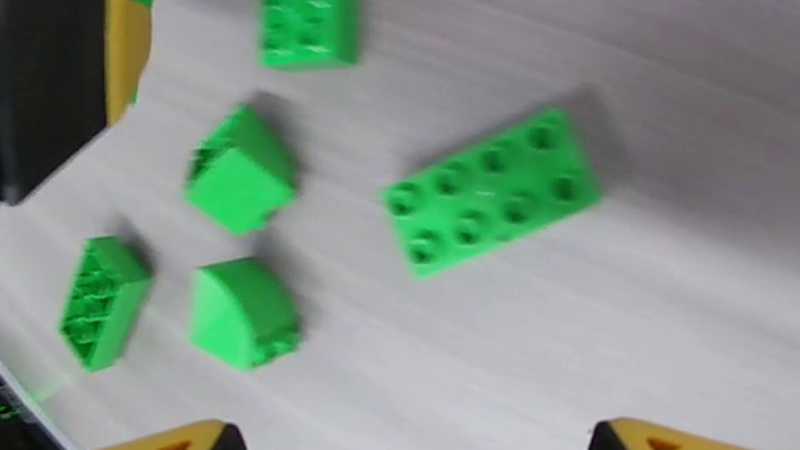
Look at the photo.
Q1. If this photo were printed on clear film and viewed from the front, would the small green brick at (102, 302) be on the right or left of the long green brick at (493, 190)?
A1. left

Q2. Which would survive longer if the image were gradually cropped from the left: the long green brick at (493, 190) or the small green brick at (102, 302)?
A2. the long green brick

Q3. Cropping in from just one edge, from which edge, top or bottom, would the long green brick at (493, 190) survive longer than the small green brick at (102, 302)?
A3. bottom

